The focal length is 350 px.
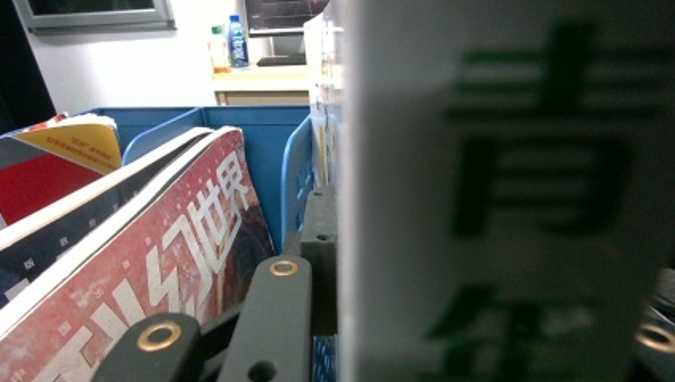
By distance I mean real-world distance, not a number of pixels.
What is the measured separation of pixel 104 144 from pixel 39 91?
4.537 feet

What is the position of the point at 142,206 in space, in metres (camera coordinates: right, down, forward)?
(-0.074, 0.006, 0.131)

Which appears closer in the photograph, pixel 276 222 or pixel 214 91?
pixel 276 222

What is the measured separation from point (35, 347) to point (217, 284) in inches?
3.66

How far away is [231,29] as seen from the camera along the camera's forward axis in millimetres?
1385

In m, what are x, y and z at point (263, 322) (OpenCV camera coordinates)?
(-0.014, 0.025, 0.066)

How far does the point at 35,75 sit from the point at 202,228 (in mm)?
1472

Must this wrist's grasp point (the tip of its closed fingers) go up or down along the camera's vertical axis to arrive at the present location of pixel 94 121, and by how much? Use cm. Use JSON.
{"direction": "up", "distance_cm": 4.9}

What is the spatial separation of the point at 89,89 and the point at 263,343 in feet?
5.722

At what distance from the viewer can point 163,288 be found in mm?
131

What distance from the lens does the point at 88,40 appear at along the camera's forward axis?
132.6 cm

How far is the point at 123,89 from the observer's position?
140.3cm

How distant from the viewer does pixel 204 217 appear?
171 millimetres

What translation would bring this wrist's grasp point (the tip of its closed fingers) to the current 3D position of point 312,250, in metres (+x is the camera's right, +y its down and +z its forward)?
(-0.015, 0.009, -0.020)

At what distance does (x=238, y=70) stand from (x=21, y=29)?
27.16 inches

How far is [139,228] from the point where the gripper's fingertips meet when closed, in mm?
79

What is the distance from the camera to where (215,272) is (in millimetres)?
174

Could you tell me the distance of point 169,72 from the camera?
1353 mm

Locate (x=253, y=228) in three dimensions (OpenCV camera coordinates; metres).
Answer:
(-0.057, 0.026, 0.238)

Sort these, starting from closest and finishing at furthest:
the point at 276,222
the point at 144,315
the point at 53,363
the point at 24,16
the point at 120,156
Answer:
1. the point at 53,363
2. the point at 144,315
3. the point at 120,156
4. the point at 276,222
5. the point at 24,16

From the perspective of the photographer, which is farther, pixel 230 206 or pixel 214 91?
pixel 214 91

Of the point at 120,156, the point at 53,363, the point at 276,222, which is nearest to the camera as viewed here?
the point at 53,363

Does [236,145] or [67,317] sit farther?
[236,145]

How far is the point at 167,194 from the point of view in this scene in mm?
142

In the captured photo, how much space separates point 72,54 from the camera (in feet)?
4.453

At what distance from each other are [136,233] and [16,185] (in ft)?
0.408

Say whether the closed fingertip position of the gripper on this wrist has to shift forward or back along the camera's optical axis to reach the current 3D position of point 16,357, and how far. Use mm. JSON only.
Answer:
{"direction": "back", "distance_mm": 34}
